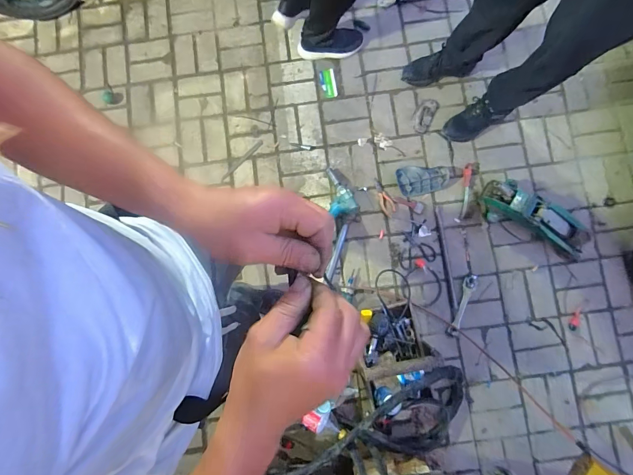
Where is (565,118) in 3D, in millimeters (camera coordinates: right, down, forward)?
(996, -472, 1301)

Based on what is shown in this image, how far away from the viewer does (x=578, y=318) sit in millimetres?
1200

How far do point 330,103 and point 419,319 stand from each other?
92.4 cm

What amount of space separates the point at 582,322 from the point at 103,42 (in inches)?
88.24

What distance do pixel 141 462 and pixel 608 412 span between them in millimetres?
1520

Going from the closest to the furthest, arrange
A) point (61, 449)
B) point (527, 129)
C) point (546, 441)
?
point (61, 449) < point (546, 441) < point (527, 129)

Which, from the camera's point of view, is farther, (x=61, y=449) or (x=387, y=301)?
(x=387, y=301)

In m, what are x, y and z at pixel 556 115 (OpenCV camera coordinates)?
(0.962, -0.485, 1.304)

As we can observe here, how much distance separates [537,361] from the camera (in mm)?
1176

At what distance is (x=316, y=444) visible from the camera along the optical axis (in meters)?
1.176

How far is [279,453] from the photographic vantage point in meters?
1.179

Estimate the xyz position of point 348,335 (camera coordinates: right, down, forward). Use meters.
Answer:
(0.025, 0.075, 0.250)

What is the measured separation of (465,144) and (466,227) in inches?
12.92

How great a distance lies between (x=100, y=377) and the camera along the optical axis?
0.852ft

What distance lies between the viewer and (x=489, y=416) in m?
1.174

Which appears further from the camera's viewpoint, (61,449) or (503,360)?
(503,360)

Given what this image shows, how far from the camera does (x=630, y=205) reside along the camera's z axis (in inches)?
48.46

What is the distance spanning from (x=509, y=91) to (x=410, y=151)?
378mm

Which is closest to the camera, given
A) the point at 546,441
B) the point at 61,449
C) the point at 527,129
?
the point at 61,449

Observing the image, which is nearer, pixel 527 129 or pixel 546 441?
pixel 546 441

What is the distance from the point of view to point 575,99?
130.2 centimetres

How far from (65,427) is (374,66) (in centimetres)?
146.5

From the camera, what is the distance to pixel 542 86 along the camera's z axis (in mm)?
960
